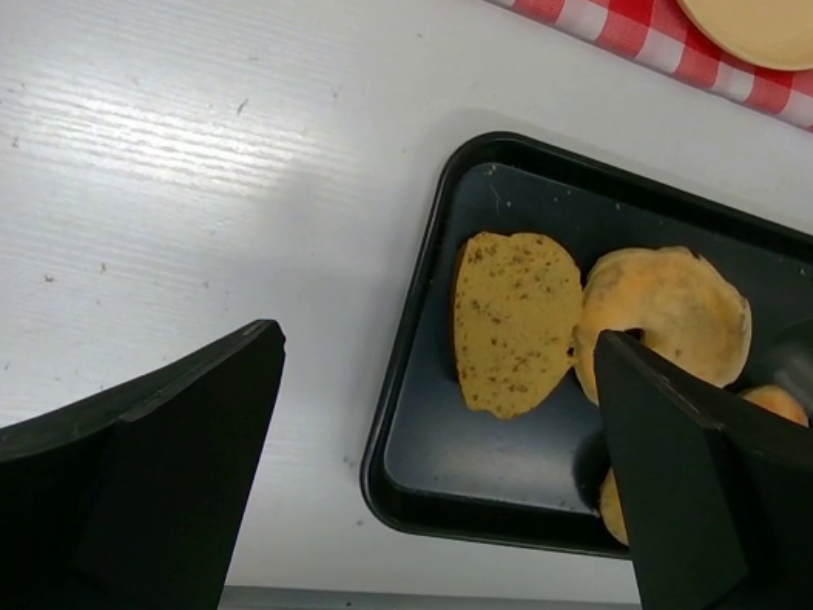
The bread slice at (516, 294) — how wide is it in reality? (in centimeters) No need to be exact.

8

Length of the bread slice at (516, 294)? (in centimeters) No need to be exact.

11

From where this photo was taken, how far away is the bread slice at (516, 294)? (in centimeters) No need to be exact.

35

